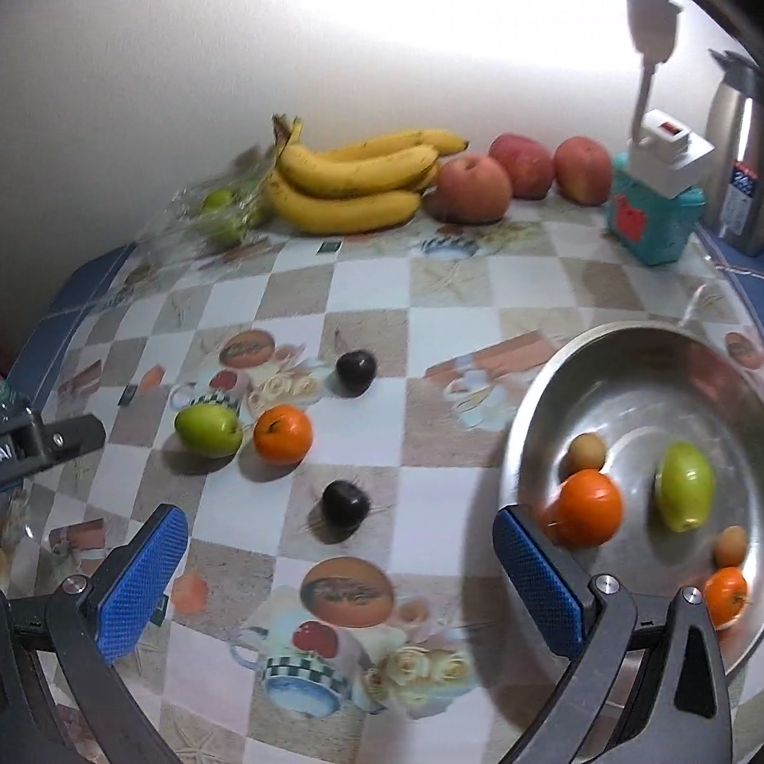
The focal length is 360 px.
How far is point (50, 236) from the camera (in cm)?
52.5
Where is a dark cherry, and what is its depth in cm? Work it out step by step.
Location: (346, 504)
Opposite edges: (326, 487), (361, 521)
Apparent span = √((361 - 326)² + (521 - 487)²) = 49 px
True span ≈ 2.7 cm
Distance = focal length · true span / apparent span = 360 · 2.7 / 49 = 19.8 cm
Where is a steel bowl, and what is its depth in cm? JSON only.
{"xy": [575, 365], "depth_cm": 17.6}
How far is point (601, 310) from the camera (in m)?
0.215
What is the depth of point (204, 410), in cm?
22.9
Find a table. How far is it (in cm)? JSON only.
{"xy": [458, 306], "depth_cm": 25.3}
